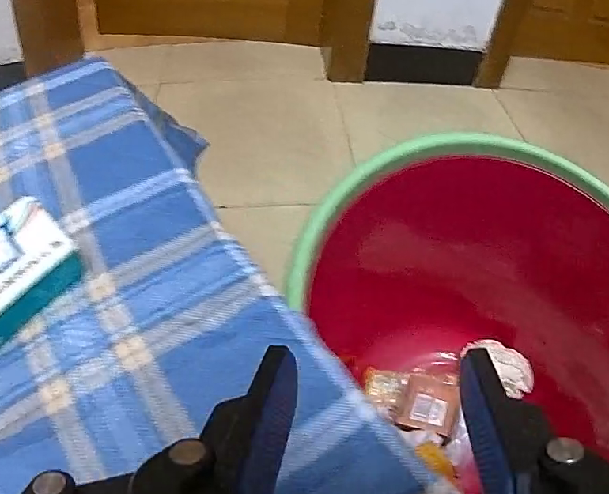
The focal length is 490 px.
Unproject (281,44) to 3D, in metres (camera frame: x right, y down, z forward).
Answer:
(-0.089, -0.632, 1.440)

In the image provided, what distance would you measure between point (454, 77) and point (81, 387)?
1391 mm

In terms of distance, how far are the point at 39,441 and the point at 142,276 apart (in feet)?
0.281

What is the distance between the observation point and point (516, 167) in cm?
29.7

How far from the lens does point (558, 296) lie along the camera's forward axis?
0.346 m

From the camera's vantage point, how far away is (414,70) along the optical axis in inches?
51.57

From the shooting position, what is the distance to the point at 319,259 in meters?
0.260

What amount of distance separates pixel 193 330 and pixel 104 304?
0.043 m

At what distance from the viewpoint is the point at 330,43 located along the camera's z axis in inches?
49.87

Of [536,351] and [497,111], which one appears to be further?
[497,111]

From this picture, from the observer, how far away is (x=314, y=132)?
3.840 feet

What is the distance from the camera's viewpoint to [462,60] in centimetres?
128.6

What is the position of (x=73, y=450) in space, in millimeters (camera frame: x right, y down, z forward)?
(-88, 74, 155)

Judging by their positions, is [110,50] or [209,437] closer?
[209,437]

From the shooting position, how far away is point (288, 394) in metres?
0.117

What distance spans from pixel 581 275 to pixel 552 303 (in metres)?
0.047

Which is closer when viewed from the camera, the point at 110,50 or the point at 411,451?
the point at 411,451
